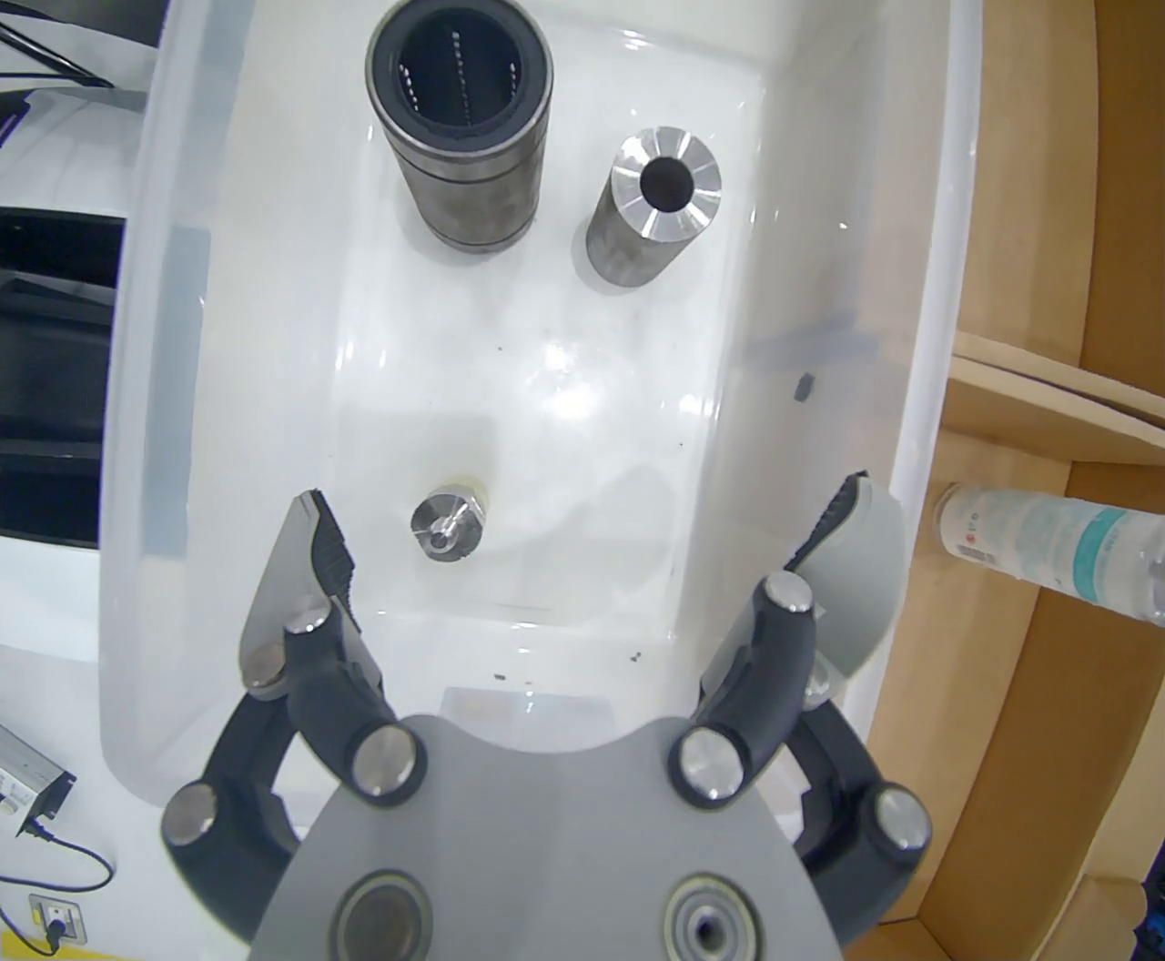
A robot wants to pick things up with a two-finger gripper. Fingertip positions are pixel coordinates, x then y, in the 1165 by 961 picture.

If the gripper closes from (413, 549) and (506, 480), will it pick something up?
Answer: Yes

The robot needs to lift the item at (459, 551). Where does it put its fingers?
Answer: [[403, 482], [507, 538]]

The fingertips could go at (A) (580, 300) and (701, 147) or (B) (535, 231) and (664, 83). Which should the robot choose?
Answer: A

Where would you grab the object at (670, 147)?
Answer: [[598, 159], [684, 282]]

